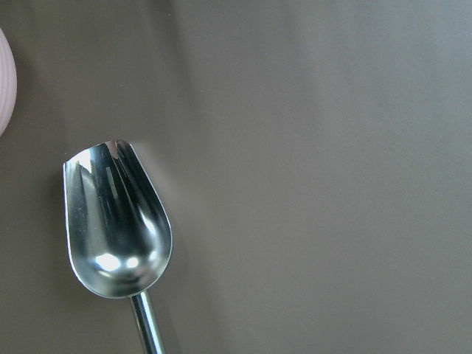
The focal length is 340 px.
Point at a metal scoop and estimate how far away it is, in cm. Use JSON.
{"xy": [116, 223], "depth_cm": 33.3}
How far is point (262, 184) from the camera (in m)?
0.35
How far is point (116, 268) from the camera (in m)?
0.33
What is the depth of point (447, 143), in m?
0.35
